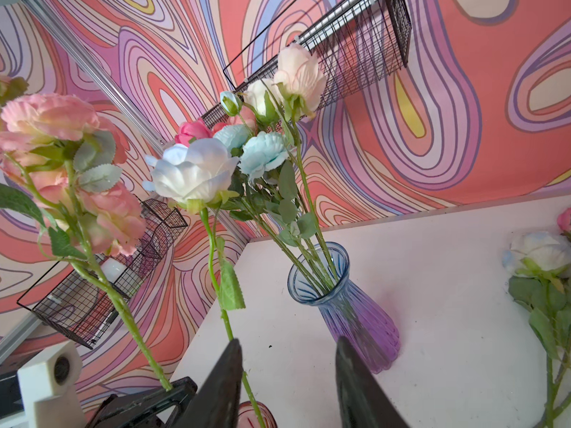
For a person standing where the camera is and facing the same way, which hand, left or right, is farther from the pink rose at <192, 130>? right
Which of the purple vase at <356, 318> or the pink rose at <192, 130> sits with a smaller gap to the image's upper border? the pink rose
Listing them left to right as the camera sees them, which should I name first, the purple vase at <356, 318> or the pink rose at <192, 130>? the pink rose
